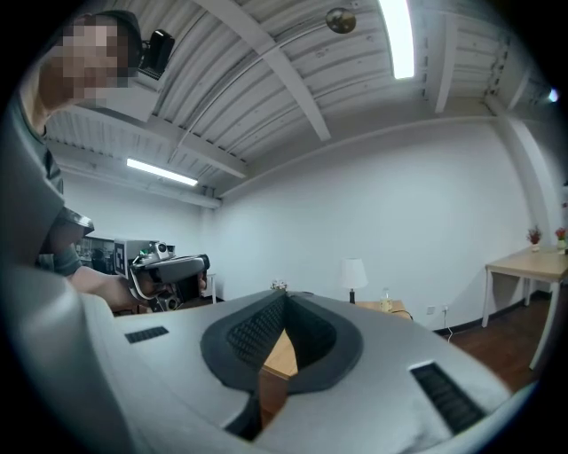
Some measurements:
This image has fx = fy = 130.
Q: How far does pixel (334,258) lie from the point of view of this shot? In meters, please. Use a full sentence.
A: Relative to the camera, pixel (334,258) sits at a depth of 1.28 m.
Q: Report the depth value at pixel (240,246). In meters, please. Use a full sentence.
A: Pixel (240,246) is at a depth of 2.10 m.
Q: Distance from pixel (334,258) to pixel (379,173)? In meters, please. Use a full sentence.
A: Pixel (379,173) and pixel (334,258) sit about 0.96 m from each other.
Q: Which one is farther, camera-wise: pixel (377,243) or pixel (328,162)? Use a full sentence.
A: In this photo, of pixel (377,243) and pixel (328,162), the more distant one is pixel (328,162).
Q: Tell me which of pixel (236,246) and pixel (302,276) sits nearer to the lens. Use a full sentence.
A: Between pixel (236,246) and pixel (302,276), the one closer to the camera is pixel (302,276).
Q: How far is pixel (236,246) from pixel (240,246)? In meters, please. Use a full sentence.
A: Going straight from pixel (236,246) to pixel (240,246) covers 0.10 m.
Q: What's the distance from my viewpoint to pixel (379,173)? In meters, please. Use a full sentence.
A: The estimated depth of pixel (379,173) from the camera is 1.10 m.
